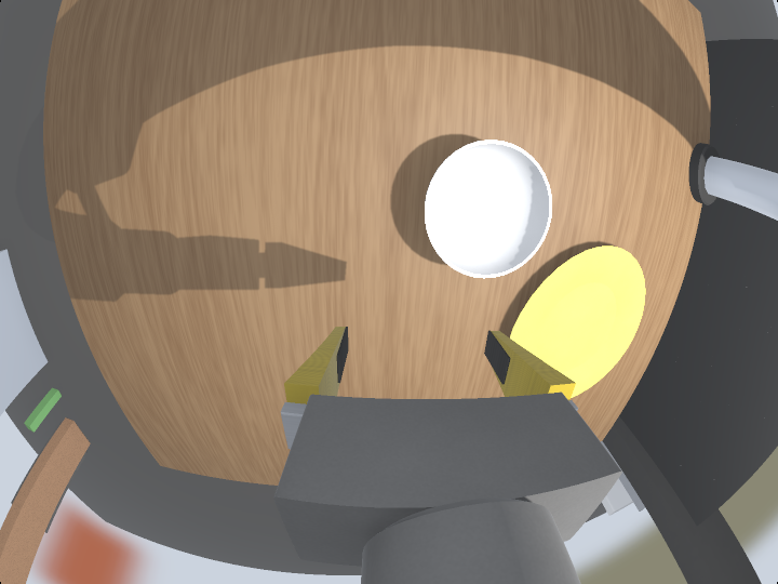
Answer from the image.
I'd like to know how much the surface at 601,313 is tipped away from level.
Roughly 0°.
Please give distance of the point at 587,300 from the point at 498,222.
Roughly 159 millimetres.
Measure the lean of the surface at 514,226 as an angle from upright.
Roughly 49°.
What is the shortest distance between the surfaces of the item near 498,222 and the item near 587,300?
Roughly 48 millimetres.
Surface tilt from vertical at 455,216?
Roughly 89°.
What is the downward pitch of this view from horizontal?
Roughly 64°.
